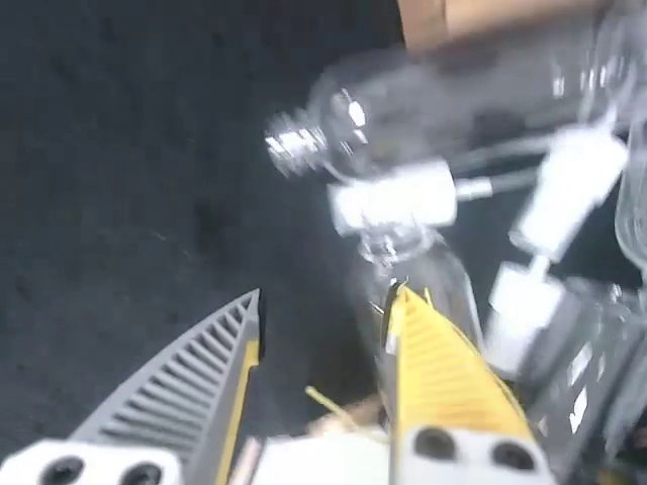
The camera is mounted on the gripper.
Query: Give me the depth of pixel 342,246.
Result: Looks like 7.4 inches.
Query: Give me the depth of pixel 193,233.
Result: Looks like 7.4 inches.
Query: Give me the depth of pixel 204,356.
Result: Looks like 4.0 inches.
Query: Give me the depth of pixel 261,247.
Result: Looks like 7.4 inches.
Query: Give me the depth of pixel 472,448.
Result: Looks like 2.9 inches.
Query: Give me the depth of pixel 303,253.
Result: Looks like 7.4 inches.
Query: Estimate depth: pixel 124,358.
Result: 8.0 inches from the camera.
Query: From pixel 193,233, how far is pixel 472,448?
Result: roughly 5.5 inches
